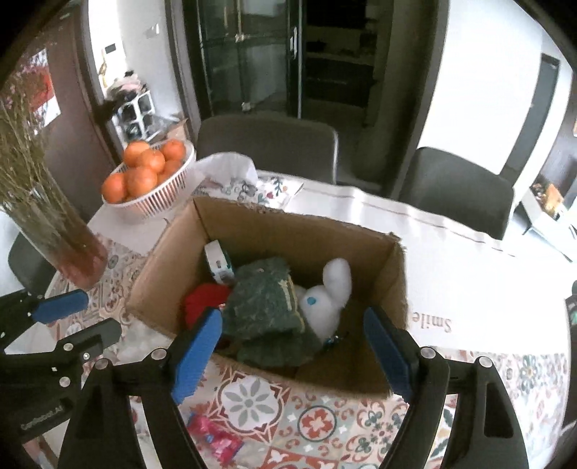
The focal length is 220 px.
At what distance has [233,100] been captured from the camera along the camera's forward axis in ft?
4.081

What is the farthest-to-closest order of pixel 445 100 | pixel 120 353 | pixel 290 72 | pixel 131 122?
pixel 131 122
pixel 290 72
pixel 445 100
pixel 120 353

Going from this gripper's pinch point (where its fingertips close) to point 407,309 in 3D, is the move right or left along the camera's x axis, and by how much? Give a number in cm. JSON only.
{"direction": "right", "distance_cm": 9.0}

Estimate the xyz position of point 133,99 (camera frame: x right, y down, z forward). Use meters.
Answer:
(-1.123, -1.056, 1.005)

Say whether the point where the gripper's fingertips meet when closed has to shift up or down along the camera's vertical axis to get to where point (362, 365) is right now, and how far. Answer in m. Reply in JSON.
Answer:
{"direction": "down", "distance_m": 0.095}

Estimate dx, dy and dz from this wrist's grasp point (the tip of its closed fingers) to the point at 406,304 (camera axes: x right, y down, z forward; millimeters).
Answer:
(90, 8, 28)

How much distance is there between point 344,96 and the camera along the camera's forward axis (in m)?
2.417

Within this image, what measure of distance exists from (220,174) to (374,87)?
49.30 inches

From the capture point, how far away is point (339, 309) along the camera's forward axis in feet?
0.757

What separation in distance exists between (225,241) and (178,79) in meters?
1.524

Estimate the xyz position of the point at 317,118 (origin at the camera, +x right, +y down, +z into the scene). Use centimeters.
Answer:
(30.4, -154.7, 231.5)

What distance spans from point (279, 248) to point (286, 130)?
32.0 cm

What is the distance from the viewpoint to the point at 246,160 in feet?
1.096

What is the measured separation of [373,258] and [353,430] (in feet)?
0.747

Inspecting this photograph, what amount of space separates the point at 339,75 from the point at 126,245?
9.981 feet

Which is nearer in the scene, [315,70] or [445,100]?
[445,100]

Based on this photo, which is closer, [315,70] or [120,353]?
[120,353]

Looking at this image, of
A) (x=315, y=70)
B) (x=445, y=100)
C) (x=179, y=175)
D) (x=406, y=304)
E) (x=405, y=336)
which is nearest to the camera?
(x=405, y=336)

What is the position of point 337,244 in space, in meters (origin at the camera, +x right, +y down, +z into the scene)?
(0.047, -0.004, 0.226)

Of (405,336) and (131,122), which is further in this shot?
(131,122)

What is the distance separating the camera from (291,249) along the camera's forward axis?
0.253m

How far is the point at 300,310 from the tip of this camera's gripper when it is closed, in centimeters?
10.3

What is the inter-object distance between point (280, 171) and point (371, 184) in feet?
4.342

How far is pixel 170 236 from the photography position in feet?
0.683

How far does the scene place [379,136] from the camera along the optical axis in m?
1.294

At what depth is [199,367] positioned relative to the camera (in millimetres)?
81

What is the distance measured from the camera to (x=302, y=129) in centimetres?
43.3
